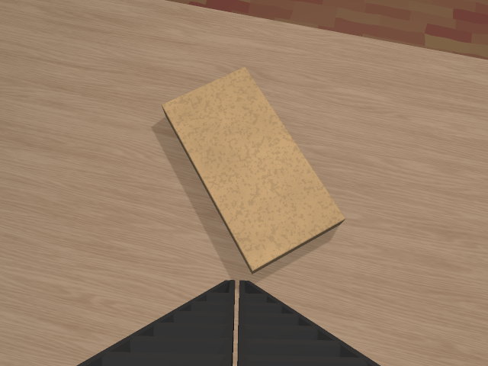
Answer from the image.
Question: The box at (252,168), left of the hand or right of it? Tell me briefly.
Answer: Measured against the claw, the box at (252,168) lies right.

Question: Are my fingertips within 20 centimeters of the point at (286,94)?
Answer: No.

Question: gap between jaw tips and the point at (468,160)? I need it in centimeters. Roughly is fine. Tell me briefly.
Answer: The point at (468,160) lies roughly 43 centimeters from the fingertips.

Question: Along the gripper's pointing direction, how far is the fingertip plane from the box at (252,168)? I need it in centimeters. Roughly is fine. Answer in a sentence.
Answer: Looking down the gripper's axis, the fingertips are behind the box at (252,168) by 29 centimeters.

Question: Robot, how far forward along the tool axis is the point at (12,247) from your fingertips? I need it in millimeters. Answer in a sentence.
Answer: Along where the gripper points, the separation between its tips and the point at (12,247) is 268 millimeters.

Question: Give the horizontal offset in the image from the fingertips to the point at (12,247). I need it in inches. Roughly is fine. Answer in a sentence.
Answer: With respect to the gripper tips, the lateral displacement of the point at (12,247) is 10 inches left.

